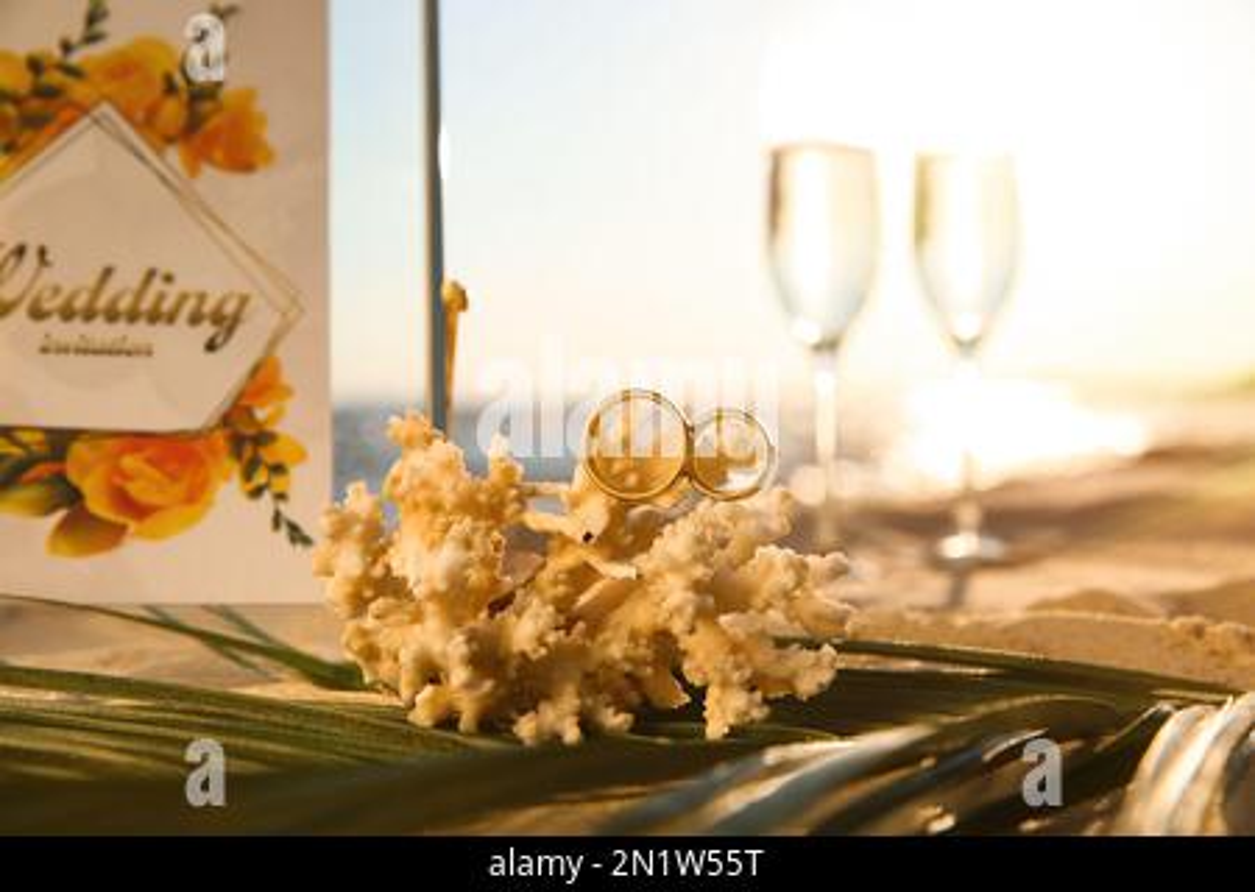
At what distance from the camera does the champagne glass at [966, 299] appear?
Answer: The depth is 1.58 metres.
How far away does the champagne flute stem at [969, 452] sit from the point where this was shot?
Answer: Somewhere near 1.63 metres.
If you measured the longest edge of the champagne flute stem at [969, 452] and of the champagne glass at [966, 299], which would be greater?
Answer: The champagne glass, in real size.
